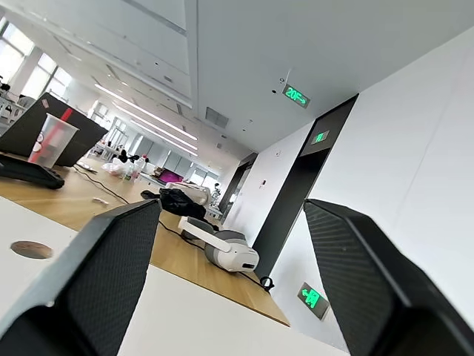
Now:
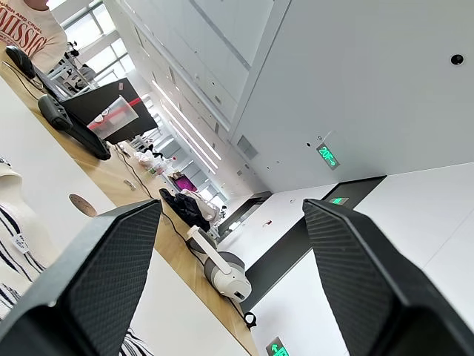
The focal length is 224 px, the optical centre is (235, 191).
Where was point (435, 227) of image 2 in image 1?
[418, 128]
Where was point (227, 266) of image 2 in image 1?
[226, 244]
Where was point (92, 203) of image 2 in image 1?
[46, 242]
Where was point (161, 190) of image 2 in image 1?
[142, 194]
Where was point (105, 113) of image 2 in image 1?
[41, 139]
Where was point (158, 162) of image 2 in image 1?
[129, 166]
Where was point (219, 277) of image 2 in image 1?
[222, 256]
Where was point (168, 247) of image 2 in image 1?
[159, 249]
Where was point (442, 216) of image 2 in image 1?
[422, 115]
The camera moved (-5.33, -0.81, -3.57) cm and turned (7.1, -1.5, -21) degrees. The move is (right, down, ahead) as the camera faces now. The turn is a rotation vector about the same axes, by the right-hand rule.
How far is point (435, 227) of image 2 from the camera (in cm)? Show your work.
Match in image 1: (418, 128)
Lens distortion: small
With the camera's turn undone = (418, 128) rotated by (-7.1, 1.5, 21) degrees = (432, 226)
Disparity in x = 432 - 435 = -3 px, too small to triangulate
Depth ~ 155.2 cm
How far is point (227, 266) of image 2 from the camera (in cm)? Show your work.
Match in image 1: (226, 244)
Lens distortion: small
With the camera's turn undone = (226, 244) rotated by (-7.1, 1.5, 21) degrees = (207, 268)
Disparity in x = 207 - 227 = -20 px
Pixels from centre = 207 - 235 = -28 px
Depth = (focal length * move right - pixels from centre * move ahead) / disparity = (224 * (-5.33) - (-28) * (-3.57)) / (-20) = (-1193.92 - 99.96) / (-20) = -1293.88 / (-20) = 64.7 cm
